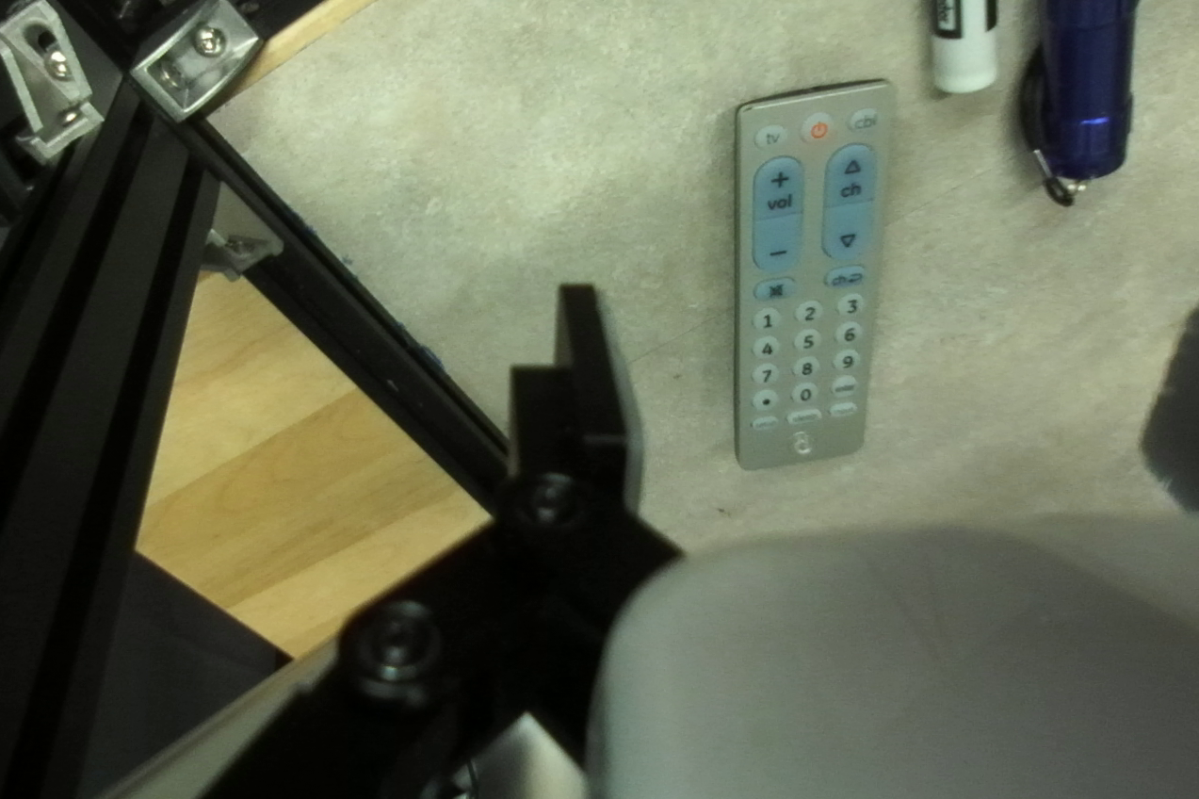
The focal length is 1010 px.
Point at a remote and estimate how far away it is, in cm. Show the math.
Pixel: (808, 274)
Opposite edges: (736, 274), (878, 275)
Span in the image = sqrt((878 - 736)**2 + (275 - 274)**2) = 142 px
Actual span ~ 4.8 cm
Distance from the camera = focal length * actual span / span in the image = 1010 * 4.8 / 142 = 34.1 cm
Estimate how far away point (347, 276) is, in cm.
34.2
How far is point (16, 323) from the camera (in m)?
0.20
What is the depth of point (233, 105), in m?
0.30
